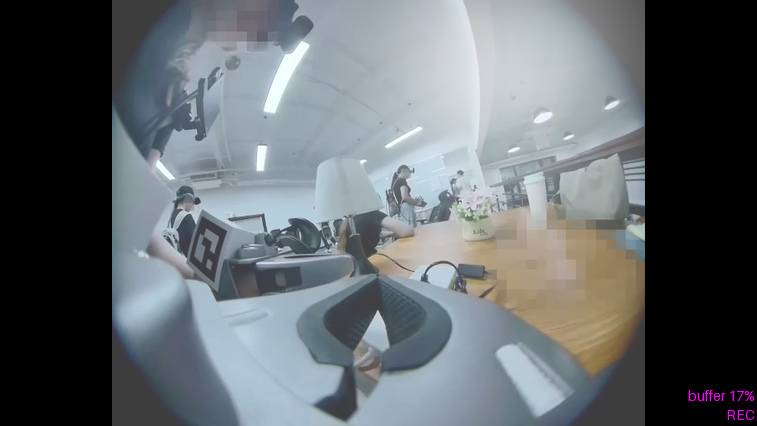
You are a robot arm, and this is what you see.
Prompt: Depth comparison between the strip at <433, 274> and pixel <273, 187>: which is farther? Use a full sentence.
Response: Depth comparison of the strip at <433, 274> and pixel <273, 187>: the farther is pixel <273, 187>.

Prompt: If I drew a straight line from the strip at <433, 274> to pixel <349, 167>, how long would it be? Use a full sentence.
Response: As the crow flies, the strip at <433, 274> to pixel <349, 167> is 32.7 centimetres.

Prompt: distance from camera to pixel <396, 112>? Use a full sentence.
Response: By my estimate, pixel <396, 112> is 309.1 centimetres from the camera.

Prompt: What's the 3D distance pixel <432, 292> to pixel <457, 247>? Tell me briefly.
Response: Straight-line distance, pixel <432, 292> to pixel <457, 247>: 41.4 centimetres.

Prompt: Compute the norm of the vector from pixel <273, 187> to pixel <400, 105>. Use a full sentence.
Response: Measured in 3D, the distance from pixel <273, 187> to pixel <400, 105> is 487.4 centimetres.

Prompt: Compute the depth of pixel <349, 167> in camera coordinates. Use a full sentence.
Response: The estimated depth of pixel <349, 167> from the camera is 32.0 centimetres.

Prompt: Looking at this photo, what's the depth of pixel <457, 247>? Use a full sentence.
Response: Pixel <457, 247> sits 39.6 centimetres from the camera.

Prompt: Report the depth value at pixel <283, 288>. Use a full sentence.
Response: The depth of pixel <283, 288> is 9.3 centimetres.

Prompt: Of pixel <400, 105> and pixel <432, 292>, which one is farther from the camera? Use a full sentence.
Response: Of the pair pixel <432, 292> and pixel <400, 105>, the one farther out is pixel <400, 105>.

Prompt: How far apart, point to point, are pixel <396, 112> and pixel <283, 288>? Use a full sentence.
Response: The distance of pixel <396, 112> from pixel <283, 288> is about 430.2 centimetres.

